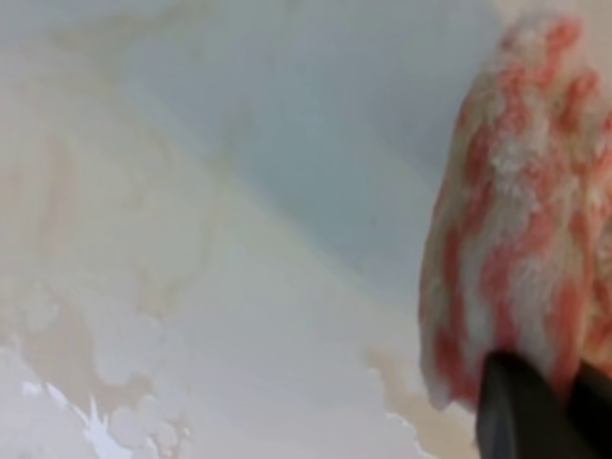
> Tell me if the point at column 321, row 332 is beyond 40 cm from the camera.
A: No B: Yes
A
> Can you estimate how far the point at column 413, row 260 is from the point at column 407, row 221?
A: 1.3 cm B: 4.2 cm C: 2.4 cm D: 7.5 cm
A
> Tell me the distance from the viewpoint to the point at column 407, row 221.
A: 12.0 cm B: 30.9 cm C: 7.5 cm D: 19.2 cm
D
> Compute the norm of the vector from the point at column 307, row 371 to the point at column 414, row 36.
A: 23.1 cm B: 16.5 cm C: 32.5 cm D: 11.7 cm
D
